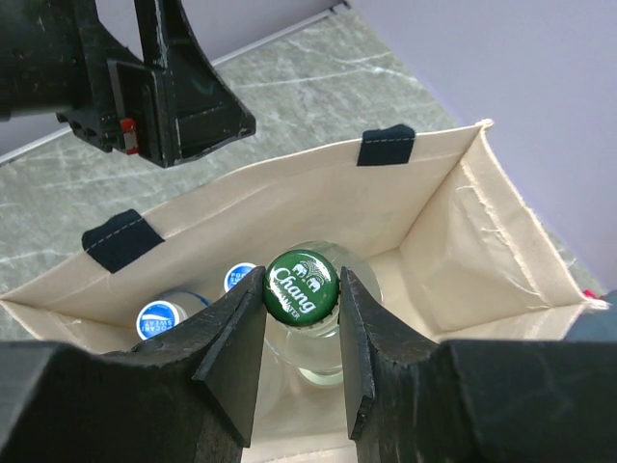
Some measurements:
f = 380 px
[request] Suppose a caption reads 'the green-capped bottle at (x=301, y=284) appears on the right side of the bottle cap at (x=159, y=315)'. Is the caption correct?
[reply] yes
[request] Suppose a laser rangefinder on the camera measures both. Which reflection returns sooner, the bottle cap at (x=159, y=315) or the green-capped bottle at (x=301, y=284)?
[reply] the green-capped bottle
